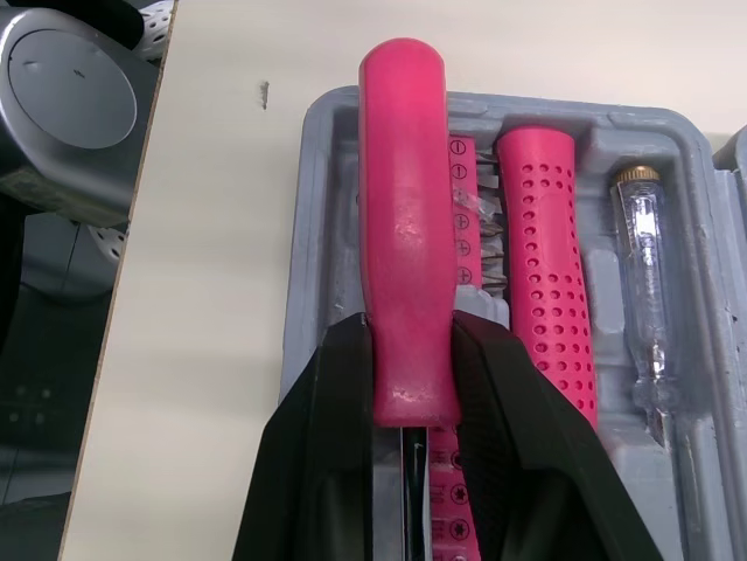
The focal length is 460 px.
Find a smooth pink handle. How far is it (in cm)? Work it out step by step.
Pixel: (409, 256)
Edge pixels: (395, 40), (417, 425)
Size in pixels = √((417 - 395)² + (425 - 40)²) = 386 px
Physical size ≈ 8.2 cm
Depth = focal length · physical size / size in pixels = 460 · 8.2 / 386 = 9.8 cm
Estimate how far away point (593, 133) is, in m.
0.132
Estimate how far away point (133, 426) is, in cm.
12.6
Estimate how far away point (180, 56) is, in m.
0.156
